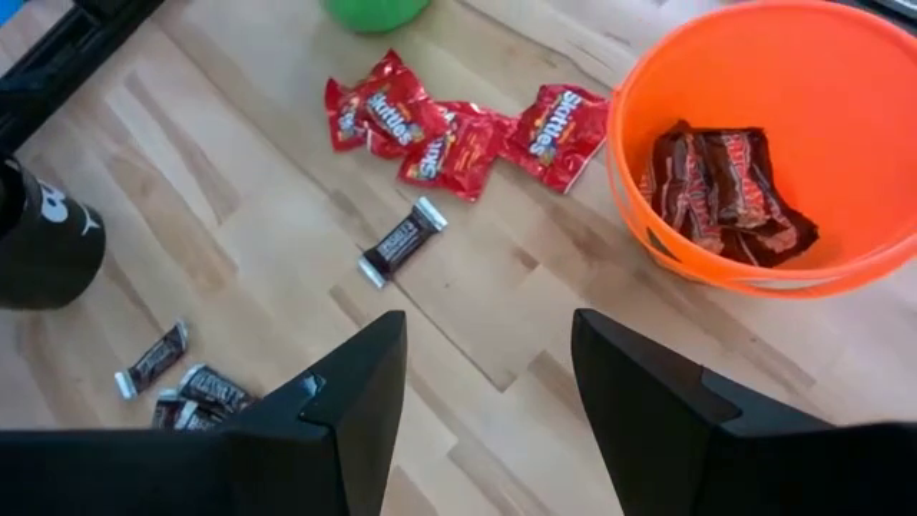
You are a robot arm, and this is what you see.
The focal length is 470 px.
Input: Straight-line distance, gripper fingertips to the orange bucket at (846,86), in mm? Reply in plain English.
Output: The Euclidean distance from the gripper fingertips to the orange bucket at (846,86) is 259 mm.
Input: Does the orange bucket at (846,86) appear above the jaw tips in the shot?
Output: Yes.
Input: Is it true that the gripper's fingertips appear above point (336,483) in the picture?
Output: Yes.
